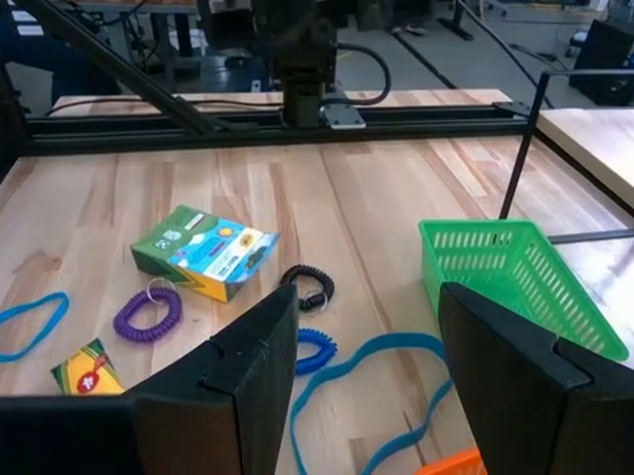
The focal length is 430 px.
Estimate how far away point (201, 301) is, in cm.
37.0
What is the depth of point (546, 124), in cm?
36.6
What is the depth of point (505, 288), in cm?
40.6
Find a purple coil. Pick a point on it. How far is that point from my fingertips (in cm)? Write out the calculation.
Where the fingertips would meet: at (381, 309), depth ≈ 10.9 cm
Purple coil: at (144, 335), depth ≈ 33.1 cm
Forward = object depth - fingertip depth = 33.1 - 10.9 = 22.2 cm
Right of the fingertips ≈ -16.1 cm
Down from the fingertips ≈ 5.9 cm
Straight-line distance = √(forward² + right² + down²) = √(22.2² + (-16.1)² + 5.9²) = 28.1 cm
